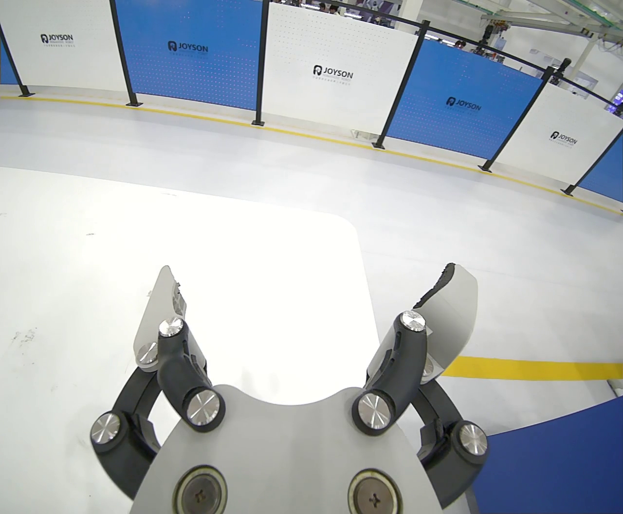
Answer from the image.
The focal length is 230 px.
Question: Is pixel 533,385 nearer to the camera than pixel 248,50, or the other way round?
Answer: It looks like pixel 533,385 is nearer.

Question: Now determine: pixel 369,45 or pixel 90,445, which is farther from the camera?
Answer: That's pixel 369,45.

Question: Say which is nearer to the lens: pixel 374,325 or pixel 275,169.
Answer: Pixel 374,325 is in front.

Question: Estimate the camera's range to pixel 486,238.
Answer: About 5.8 feet.

